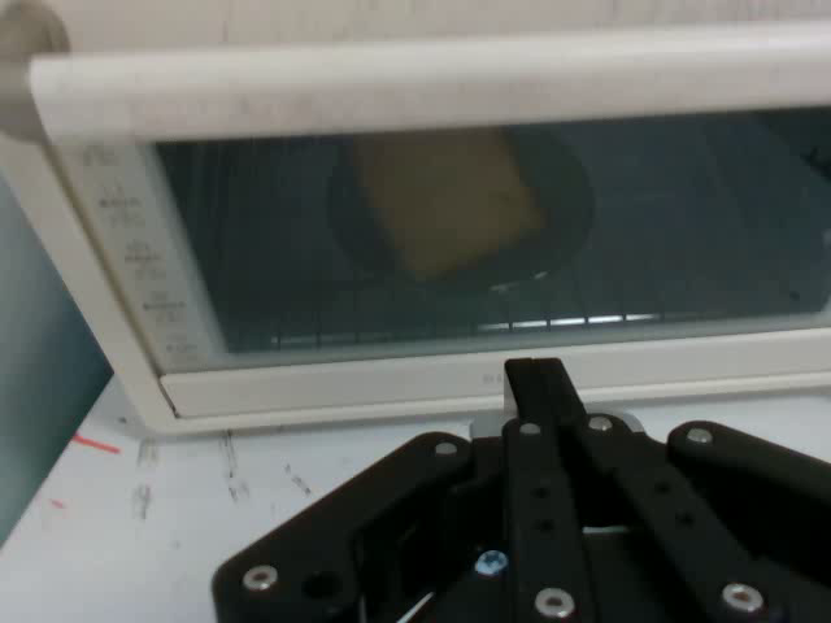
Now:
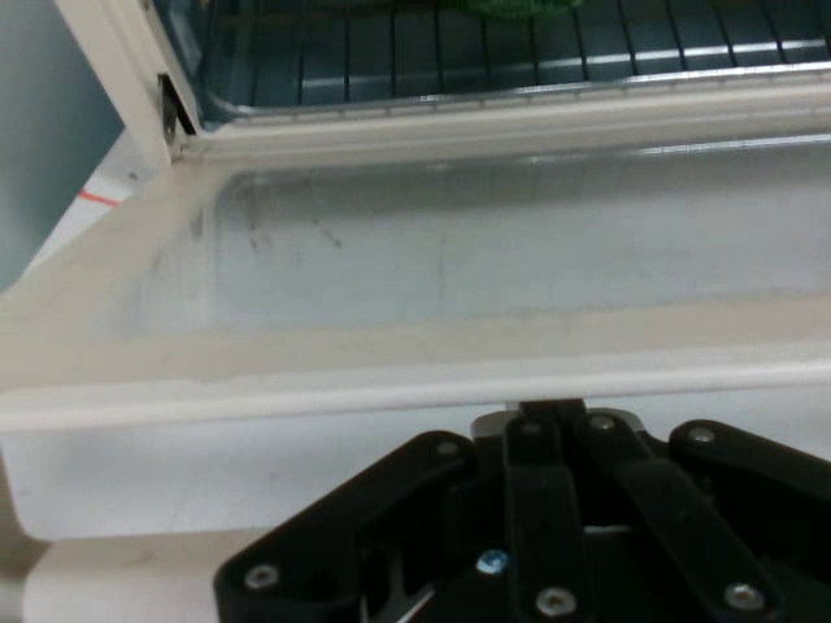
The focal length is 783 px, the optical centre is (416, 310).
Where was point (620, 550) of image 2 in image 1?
on the gripper
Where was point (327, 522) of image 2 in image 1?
on the gripper
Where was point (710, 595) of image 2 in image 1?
on the gripper
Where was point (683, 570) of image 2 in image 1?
on the gripper
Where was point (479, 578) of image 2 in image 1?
on the gripper
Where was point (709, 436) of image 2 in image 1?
on the gripper
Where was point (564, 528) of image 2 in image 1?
on the gripper
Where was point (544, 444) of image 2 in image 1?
on the gripper
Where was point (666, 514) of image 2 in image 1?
on the gripper
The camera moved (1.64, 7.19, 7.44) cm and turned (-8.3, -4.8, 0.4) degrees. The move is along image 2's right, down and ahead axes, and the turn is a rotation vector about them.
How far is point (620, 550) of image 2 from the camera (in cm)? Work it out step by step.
Same point in image 1: it moves with the camera, so can't triangulate
Depth by eye ≈ 11.5 cm
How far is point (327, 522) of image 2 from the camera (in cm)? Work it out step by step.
Same point in image 1: it moves with the camera, so can't triangulate
Depth by eye ≈ 11.9 cm
